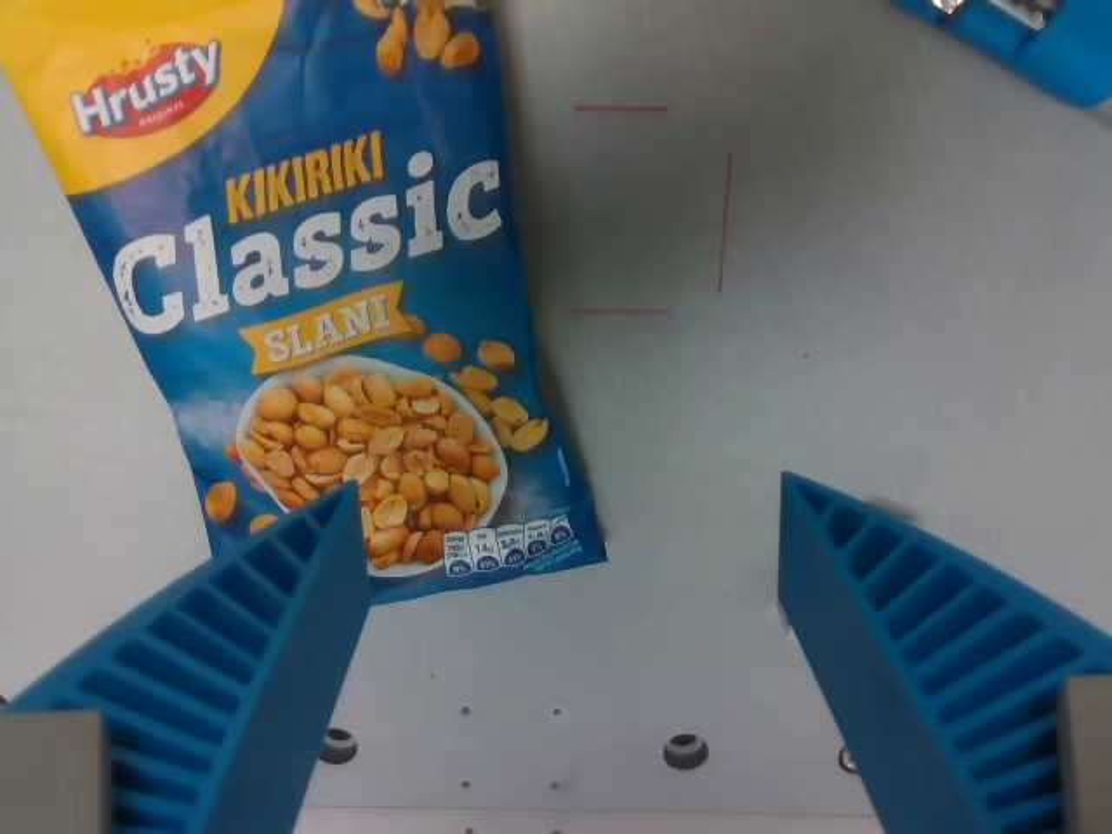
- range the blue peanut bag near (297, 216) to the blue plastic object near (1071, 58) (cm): 22.8
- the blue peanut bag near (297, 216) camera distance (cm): 30.5
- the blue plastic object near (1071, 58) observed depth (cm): 30.5
